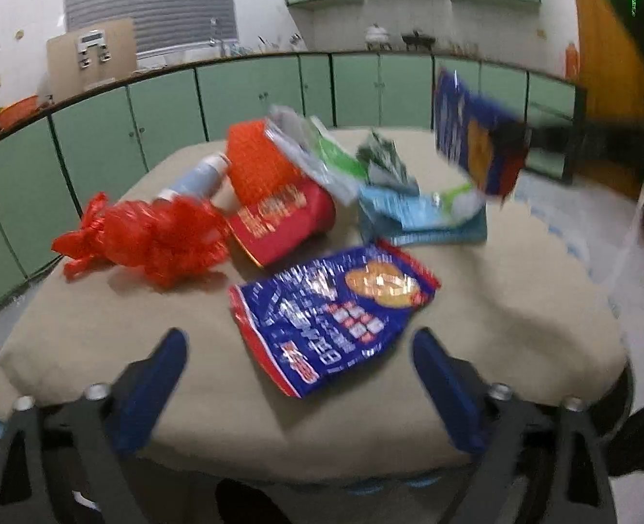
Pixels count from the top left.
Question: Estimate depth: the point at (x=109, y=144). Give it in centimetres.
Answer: 111.2 centimetres.

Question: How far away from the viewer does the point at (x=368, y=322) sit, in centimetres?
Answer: 16.7 centimetres.

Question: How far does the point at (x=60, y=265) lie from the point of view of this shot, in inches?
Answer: 9.7 inches.

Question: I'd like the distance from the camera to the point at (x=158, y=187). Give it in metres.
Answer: 0.399 metres.

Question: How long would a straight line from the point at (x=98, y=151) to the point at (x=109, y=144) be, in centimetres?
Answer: 6.4 centimetres.

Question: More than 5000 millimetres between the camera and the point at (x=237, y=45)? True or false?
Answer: False.

